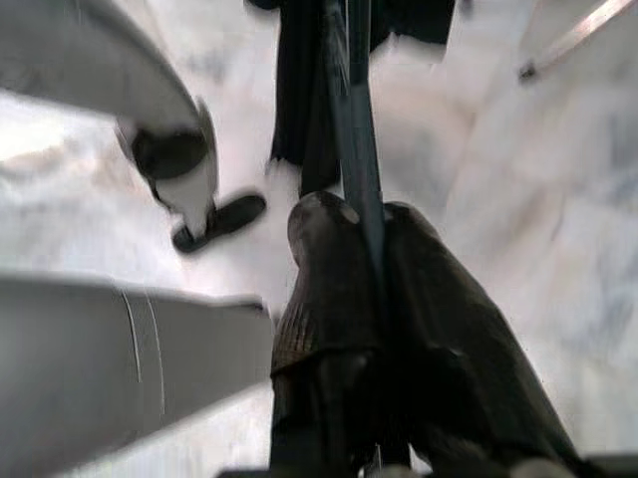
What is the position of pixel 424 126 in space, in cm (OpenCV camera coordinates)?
(22.6, -22.8, 85.8)

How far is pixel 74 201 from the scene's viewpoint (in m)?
0.824

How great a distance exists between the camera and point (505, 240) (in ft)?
2.460

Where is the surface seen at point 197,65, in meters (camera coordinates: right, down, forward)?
(-0.283, -0.394, 0.936)

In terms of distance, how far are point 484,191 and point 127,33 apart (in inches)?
27.36

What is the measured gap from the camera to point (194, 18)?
961mm

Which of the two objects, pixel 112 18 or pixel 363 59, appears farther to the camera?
pixel 112 18

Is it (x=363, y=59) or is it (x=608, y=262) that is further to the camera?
(x=608, y=262)

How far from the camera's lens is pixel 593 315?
68.0 centimetres

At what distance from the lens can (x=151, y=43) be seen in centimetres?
31.7

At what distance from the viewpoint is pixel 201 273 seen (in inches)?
29.57

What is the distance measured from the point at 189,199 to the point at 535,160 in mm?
687

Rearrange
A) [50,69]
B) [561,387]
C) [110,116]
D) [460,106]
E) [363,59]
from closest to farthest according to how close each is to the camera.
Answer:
[363,59]
[50,69]
[110,116]
[561,387]
[460,106]

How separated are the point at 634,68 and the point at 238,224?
901 millimetres

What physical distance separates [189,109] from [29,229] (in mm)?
658

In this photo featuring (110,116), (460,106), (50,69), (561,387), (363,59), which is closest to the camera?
(363,59)

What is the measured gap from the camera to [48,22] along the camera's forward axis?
23.0cm

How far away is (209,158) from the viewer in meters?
0.444

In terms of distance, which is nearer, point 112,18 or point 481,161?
point 112,18

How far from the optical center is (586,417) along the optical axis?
0.630 meters

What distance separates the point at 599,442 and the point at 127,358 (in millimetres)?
726

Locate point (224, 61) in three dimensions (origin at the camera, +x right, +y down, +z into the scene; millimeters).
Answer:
(-220, -403, 934)

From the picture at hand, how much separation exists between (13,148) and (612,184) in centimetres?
125.7
